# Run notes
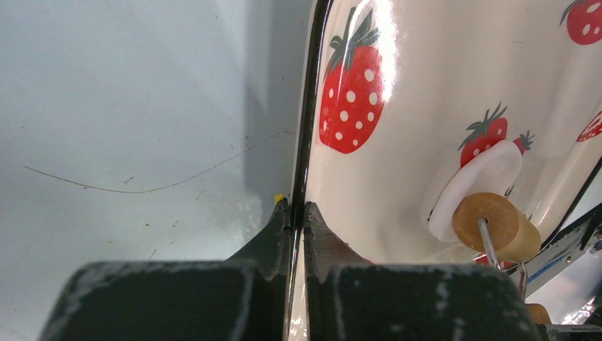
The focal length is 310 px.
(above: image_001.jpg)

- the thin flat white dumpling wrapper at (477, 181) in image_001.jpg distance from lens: 21.8 cm
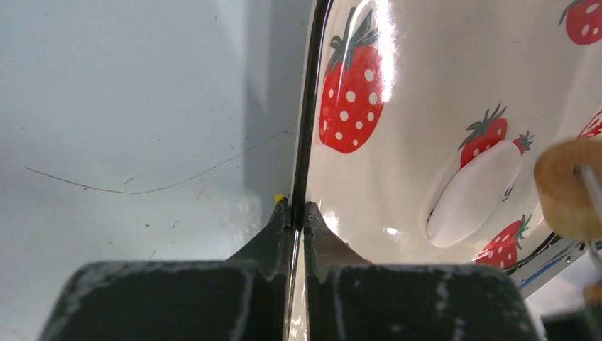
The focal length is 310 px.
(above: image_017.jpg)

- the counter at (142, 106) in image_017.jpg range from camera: 10.6 cm
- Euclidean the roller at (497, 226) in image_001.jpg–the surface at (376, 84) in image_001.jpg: 13.7 cm
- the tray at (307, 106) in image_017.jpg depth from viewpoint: 13.4 cm
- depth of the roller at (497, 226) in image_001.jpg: 20.4 cm
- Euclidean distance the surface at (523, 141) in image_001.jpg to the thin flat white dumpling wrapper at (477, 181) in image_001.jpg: 6.0 cm
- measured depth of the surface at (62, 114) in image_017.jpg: 9.7 cm
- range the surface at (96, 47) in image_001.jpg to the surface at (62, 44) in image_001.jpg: 0.8 cm
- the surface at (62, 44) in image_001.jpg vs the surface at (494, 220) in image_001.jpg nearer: The surface at (62, 44) in image_001.jpg
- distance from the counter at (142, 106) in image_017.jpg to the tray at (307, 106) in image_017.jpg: 6.5 cm
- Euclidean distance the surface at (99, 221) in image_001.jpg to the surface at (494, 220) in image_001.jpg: 22.7 cm
